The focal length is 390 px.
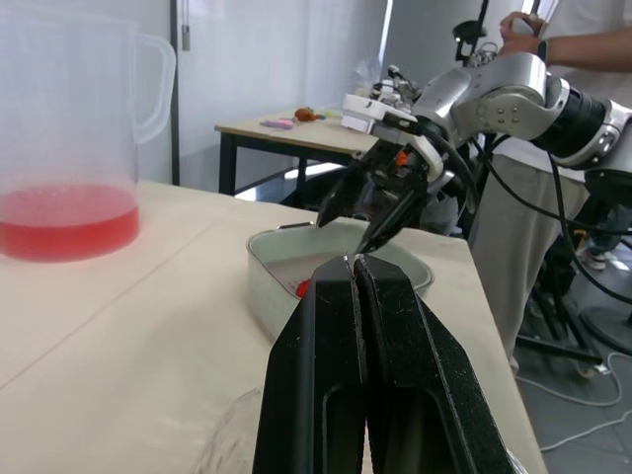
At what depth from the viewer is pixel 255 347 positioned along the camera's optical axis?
1.164ft

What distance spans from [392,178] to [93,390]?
11.35 inches

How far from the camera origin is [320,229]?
420 mm

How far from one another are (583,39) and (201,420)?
1.015 meters

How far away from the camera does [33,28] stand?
365 millimetres

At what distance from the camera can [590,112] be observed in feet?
1.030

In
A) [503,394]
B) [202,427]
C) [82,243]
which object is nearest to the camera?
[202,427]

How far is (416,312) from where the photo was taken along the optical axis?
2.68 inches

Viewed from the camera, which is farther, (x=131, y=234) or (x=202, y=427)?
(x=131, y=234)

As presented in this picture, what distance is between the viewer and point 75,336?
0.342 meters

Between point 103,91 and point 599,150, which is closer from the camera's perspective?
point 599,150

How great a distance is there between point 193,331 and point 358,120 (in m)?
0.243

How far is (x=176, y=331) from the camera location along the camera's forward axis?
14.37 inches

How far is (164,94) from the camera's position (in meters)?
0.505

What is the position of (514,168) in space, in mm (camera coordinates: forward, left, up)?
(938, -481, 169)

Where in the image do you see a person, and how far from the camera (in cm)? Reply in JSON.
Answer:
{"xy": [583, 39], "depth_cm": 82.0}

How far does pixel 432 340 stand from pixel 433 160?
26.9cm

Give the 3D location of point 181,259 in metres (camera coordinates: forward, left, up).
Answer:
(0.494, 0.173, -0.027)
